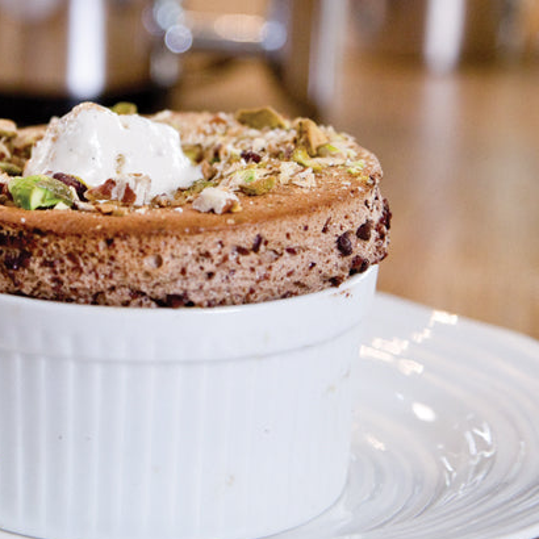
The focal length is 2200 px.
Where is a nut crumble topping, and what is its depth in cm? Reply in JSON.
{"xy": [203, 142], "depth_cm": 47.0}
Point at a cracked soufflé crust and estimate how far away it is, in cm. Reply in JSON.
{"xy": [155, 245], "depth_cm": 40.4}
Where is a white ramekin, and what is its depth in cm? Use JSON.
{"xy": [133, 412], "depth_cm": 41.7}
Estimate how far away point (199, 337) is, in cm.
41.0
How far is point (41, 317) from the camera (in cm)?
41.0
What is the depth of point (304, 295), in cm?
42.1
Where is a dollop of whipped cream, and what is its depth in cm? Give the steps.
Pixel: (115, 151)
Edge pixels: (40, 140), (200, 168)
Size in pixels = sqrt((200 - 40)^2 + (168 - 140)^2) = 162 px
Real size: about 3.3 cm
Distance from the camera = focal length * real size / size in pixels = 2200 * 3.3 / 162 = 44.8 cm
